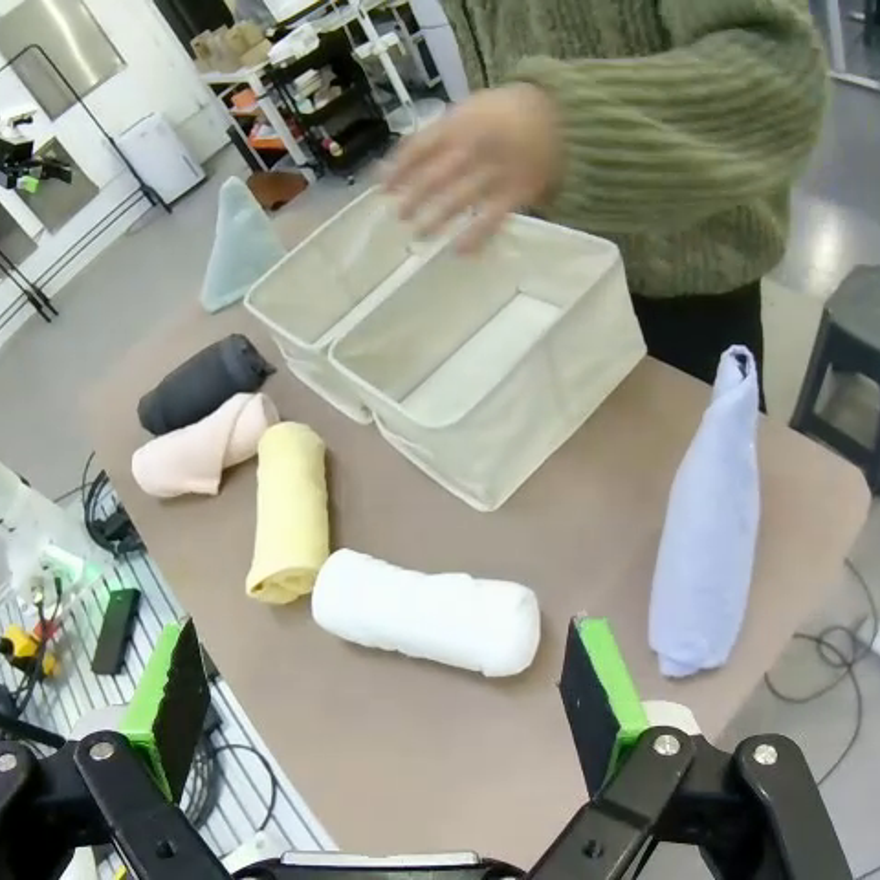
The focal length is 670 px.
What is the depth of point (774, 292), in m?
1.718
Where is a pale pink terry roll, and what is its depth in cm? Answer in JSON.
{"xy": [182, 462], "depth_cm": 86.3}
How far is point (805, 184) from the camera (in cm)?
189.5
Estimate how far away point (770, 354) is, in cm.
161.5
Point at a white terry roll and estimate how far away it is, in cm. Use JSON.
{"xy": [475, 624], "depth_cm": 54.5}
